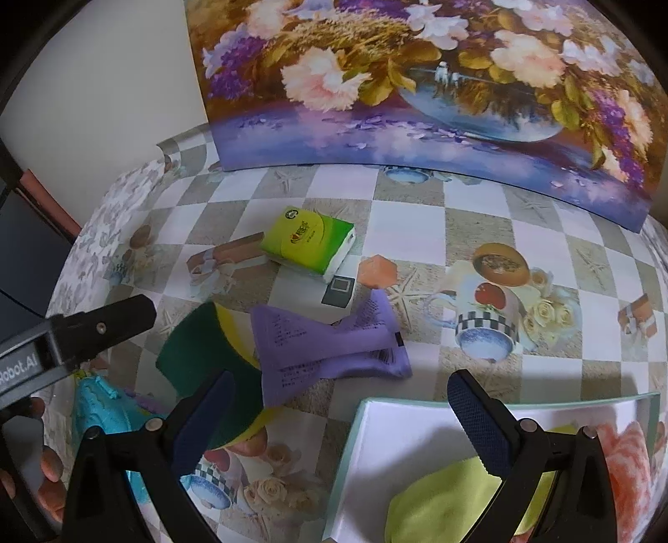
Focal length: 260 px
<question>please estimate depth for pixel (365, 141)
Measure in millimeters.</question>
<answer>~225 millimeters</answer>
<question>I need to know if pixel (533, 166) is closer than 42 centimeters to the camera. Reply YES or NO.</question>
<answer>YES</answer>
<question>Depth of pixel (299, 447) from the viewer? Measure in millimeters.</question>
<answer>~150 millimeters</answer>
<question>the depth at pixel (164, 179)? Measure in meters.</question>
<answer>~0.335 meters</answer>
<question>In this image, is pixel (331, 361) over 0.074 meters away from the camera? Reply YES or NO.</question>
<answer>YES</answer>
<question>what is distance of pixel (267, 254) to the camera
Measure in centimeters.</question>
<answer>~20.0 centimeters</answer>
